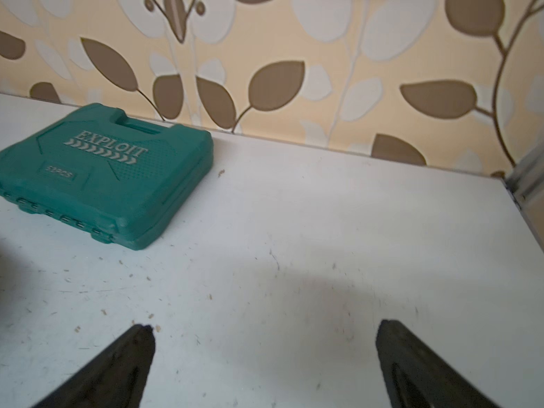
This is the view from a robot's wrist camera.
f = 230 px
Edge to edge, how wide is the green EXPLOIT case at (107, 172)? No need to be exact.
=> 25 cm wide.
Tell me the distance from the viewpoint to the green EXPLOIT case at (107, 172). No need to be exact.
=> Close to 30 cm.
